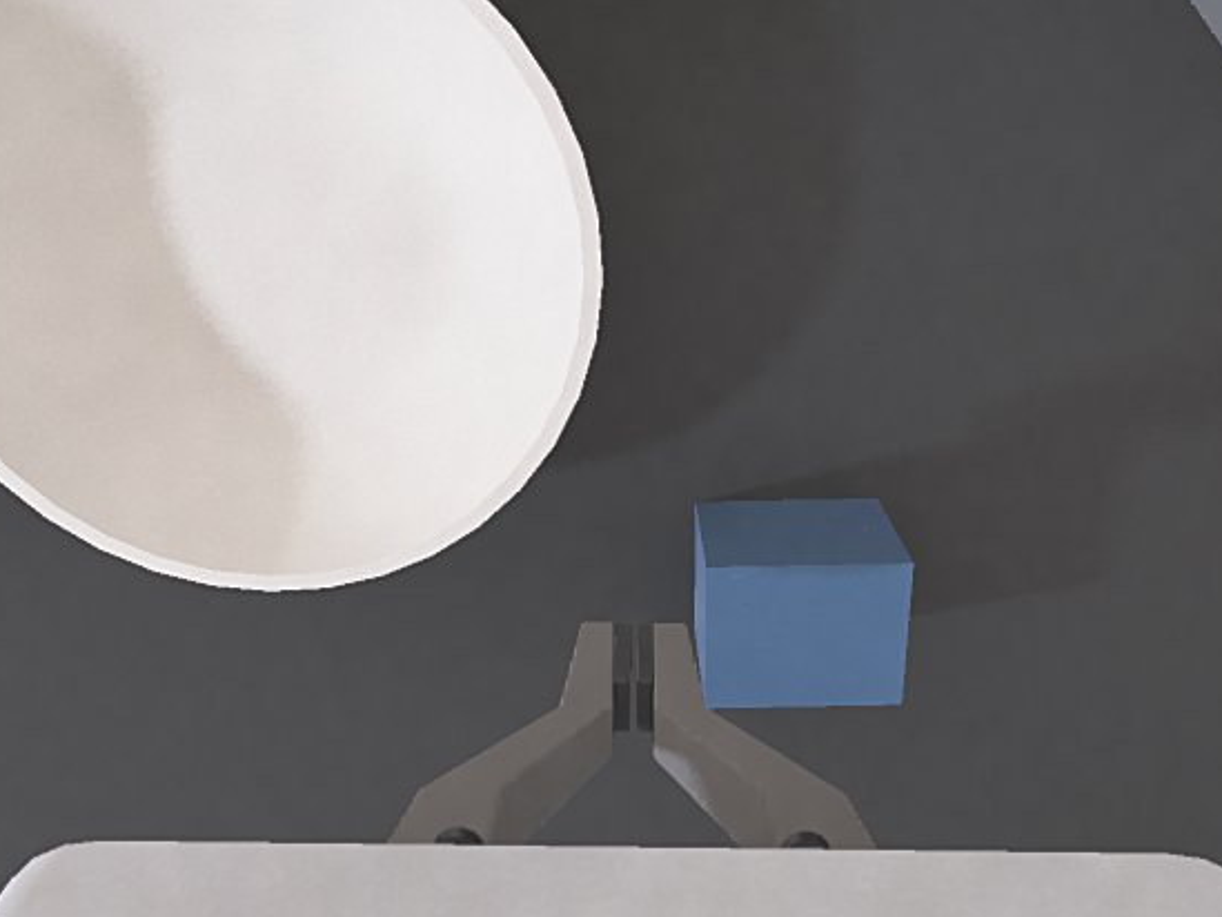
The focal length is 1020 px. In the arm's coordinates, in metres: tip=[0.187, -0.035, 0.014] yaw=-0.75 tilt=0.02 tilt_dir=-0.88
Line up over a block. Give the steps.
Block: pixel (800, 604)
Where the gripper would land: (630, 521)
Gap right in the picture ≈ 0.030 m
Gap up in the picture ≈ -0.002 m
Picture right, in the arm's axes = (cos(yaw), sin(yaw)) = (cos(-0.75), sin(-0.75)) = (0.732, -0.682)
Picture up, in the arm's axes = (-sin(yaw), cos(yaw)) = (0.682, 0.732)
Move = gap right × picture right + gap up × picture up = 0.030 × (0.732, -0.682) + (-0.002) × (0.682, 0.732) = (0.021, -0.022) m
Goal = tip + move = (0.187, -0.035) + (0.021, -0.022) = (0.208, -0.057) m
Distance to move = √(0.021² + (-0.022)²) = 0.030 m
Lined up before the move (within 0.02 m)? 0.030 ≥ 0.02, so no
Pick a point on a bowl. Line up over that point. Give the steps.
Bowl: pixel (230, 228)
Where the gripper would land: (630, 521)
Gap right in the picture ≈ -0.072 m
Gap up in the picture ≈ 0.061 m
Picture right, in the arm's axes = (cos(yaw), sin(yaw)) = (cos(-0.75), sin(-0.75)) = (0.732, -0.682)
Picture up, in the arm's axes = (-sin(yaw), cos(yaw)) = (0.682, 0.732)
Move = gap right × picture right + gap up × picture up = -0.072 × (0.732, -0.682) + 0.061 × (0.682, 0.732) = (-0.011, 0.094) m
Goal = tip + move = (0.187, -0.035) + (-0.011, 0.094) = (0.176, 0.059) m
Distance to move = √((-0.011)² + 0.094²) = 0.095 m
Lined up before the move (within 0.02 m)? 0.095 ≥ 0.02, so no
